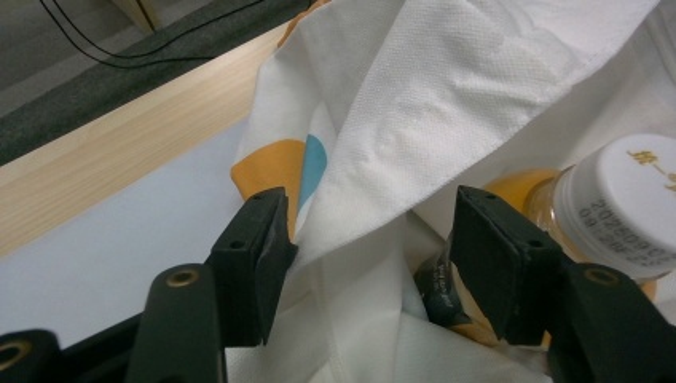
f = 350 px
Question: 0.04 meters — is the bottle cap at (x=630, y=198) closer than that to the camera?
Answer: Nope.

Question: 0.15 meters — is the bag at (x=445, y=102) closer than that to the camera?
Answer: Yep.

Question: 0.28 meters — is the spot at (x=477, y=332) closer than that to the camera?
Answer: Yep.

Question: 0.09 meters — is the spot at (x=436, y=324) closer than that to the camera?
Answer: Nope.

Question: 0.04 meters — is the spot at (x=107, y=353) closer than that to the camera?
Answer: Nope.

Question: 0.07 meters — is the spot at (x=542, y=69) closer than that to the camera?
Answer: Nope.

